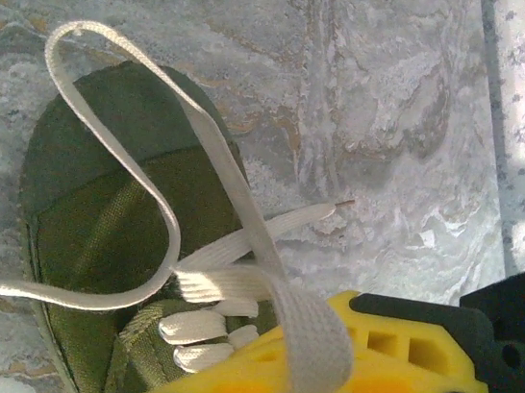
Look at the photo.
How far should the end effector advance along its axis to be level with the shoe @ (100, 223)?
Approx. 5.0 centimeters.
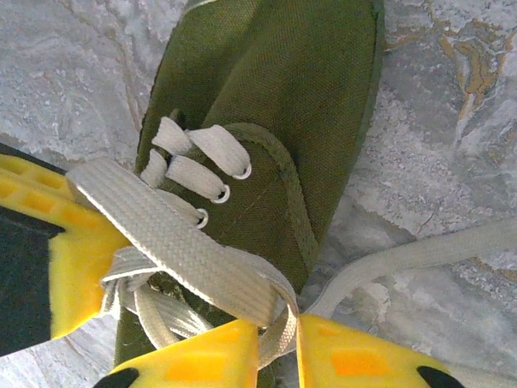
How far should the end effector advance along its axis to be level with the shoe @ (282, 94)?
Approx. 5.7 centimeters.
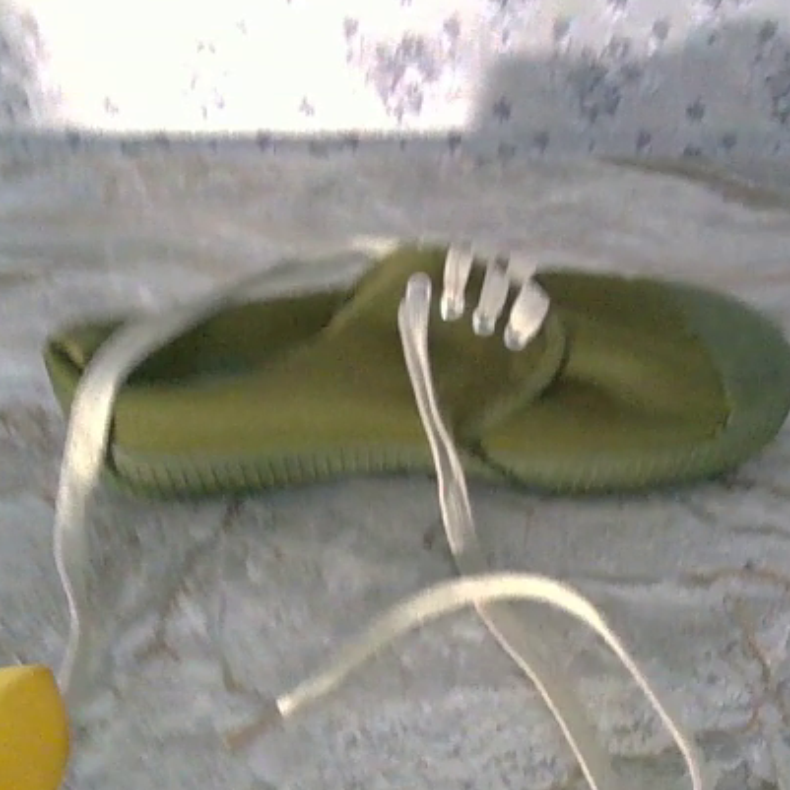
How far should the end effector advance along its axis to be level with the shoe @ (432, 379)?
Approx. 15.6 centimeters.
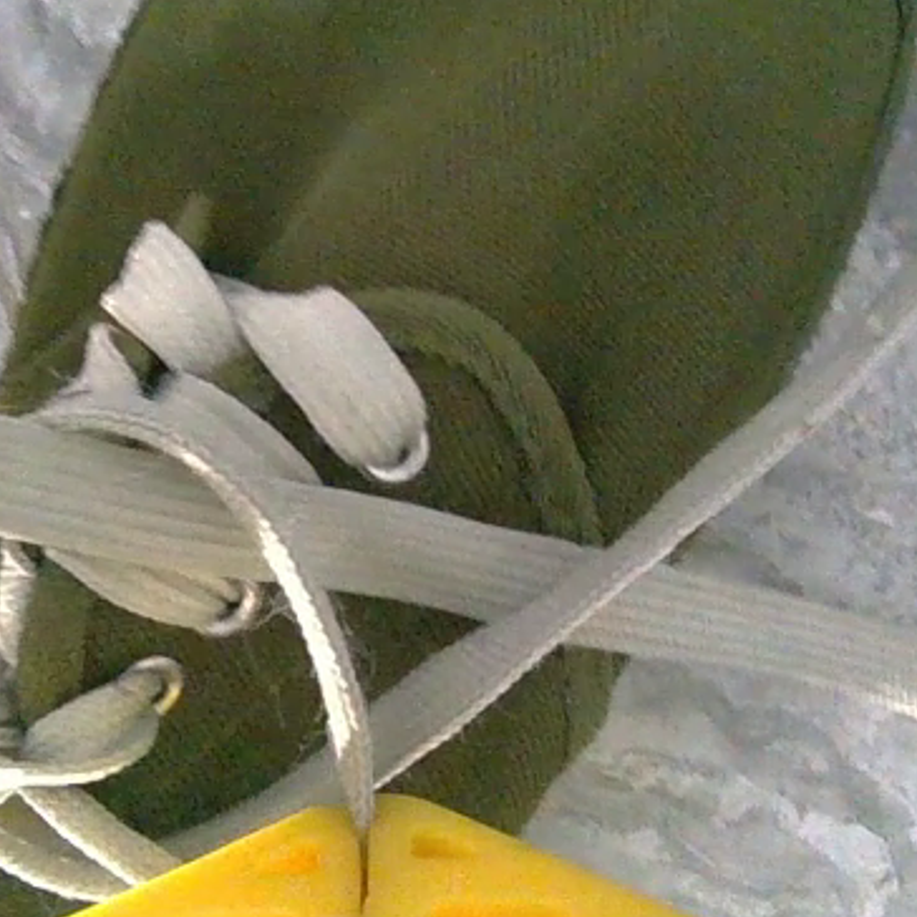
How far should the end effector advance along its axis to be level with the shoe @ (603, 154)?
Approx. 4.5 centimeters.
